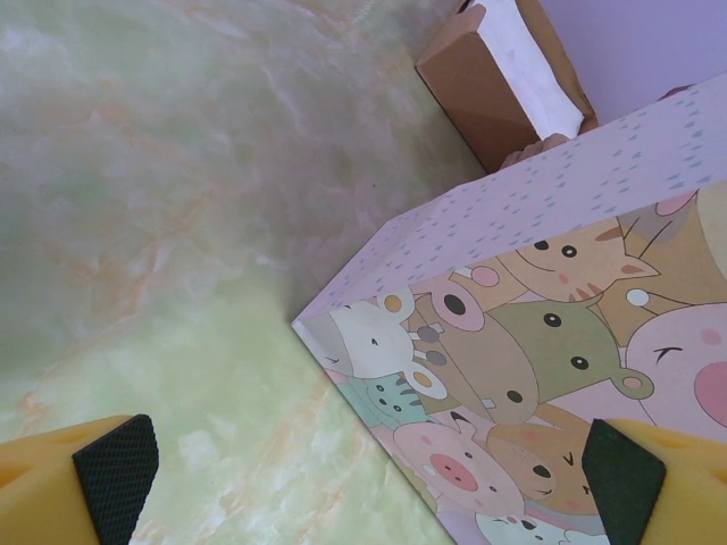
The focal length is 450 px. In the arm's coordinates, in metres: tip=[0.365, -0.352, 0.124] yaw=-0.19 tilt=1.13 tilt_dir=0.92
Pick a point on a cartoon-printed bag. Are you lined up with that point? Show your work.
Cartoon-printed bag: at (541, 301)
Going straight down, the gripper lands at: (172, 435)
Offset right in the image ≈ 0.062 m
Offset up in the image ≈ 0.039 m
Image right, in the arm's axes = (cos(yaw), sin(yaw)) = (cos(-0.19), sin(-0.19)) = (0.982, -0.189)
Image up, in the arm's axes = (-sin(yaw), cos(yaw)) = (0.189, 0.982)
Move = offset right × image right + offset up × image up = 0.062 × (0.982, -0.189) + 0.039 × (0.189, 0.982) = (0.068, 0.027) m
Target = tip + move = (0.365, -0.352) + (0.068, 0.027) = (0.433, -0.325) m
Length of the move = √(0.068² + 0.027²) = 0.073 m
Lined up (within 0.02 m)? 0.073 ≥ 0.02, so no
